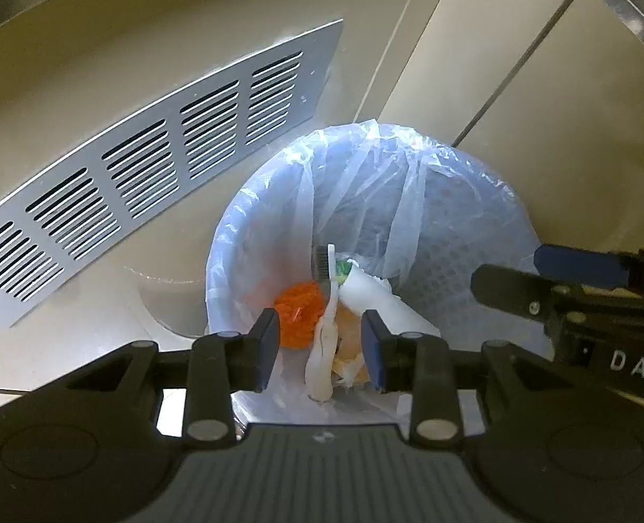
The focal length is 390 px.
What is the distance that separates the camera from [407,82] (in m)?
0.288

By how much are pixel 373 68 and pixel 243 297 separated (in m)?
0.174

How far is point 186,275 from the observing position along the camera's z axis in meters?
0.294

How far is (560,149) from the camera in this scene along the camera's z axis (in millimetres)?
222

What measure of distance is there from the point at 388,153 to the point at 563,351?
20.4 centimetres

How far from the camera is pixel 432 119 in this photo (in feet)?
0.970

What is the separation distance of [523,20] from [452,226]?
0.179m

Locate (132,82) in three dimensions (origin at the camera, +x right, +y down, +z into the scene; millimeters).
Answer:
(-64, -59, 111)

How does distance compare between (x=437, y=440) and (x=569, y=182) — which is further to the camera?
(x=569, y=182)

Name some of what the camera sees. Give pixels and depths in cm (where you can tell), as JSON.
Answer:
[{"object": "grey vent grille", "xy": [149, 174], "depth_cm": 16.1}, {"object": "blue basket bin", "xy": [469, 226], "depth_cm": 30.7}, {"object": "green cap", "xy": [343, 269]}, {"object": "white toothbrush", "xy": [330, 294]}]

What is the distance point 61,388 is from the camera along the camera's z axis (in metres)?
0.068

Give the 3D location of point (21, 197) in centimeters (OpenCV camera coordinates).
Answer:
(-10.8, -2.0, 10.8)

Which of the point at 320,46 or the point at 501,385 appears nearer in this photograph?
the point at 501,385

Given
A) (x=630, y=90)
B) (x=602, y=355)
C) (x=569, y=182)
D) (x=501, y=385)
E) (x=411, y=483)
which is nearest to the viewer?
(x=411, y=483)

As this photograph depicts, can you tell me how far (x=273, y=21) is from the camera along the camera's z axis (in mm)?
135

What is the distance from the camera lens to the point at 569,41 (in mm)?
168

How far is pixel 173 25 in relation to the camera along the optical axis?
103 millimetres

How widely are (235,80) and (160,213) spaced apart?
0.289ft
